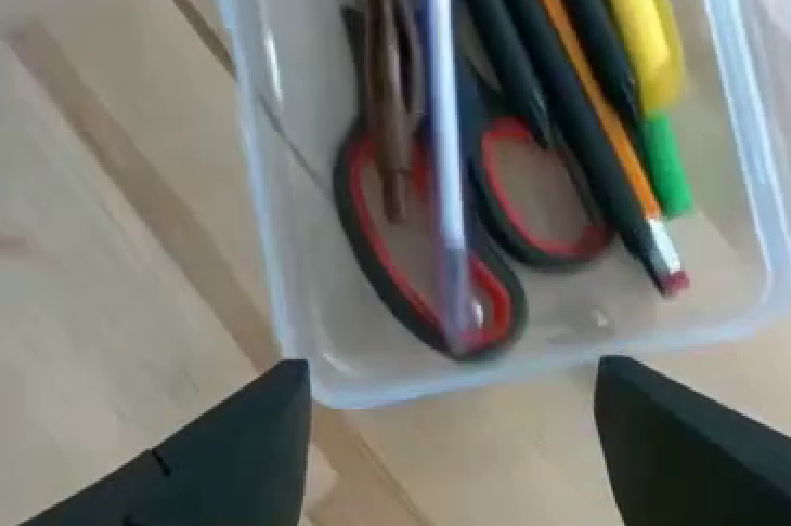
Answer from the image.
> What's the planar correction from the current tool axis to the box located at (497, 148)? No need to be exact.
Right by 0.02 m / up by 0.02 m.
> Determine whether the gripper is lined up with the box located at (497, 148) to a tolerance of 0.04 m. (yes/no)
Yes.
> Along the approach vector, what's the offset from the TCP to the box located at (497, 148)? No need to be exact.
Roughly 0.10 m.
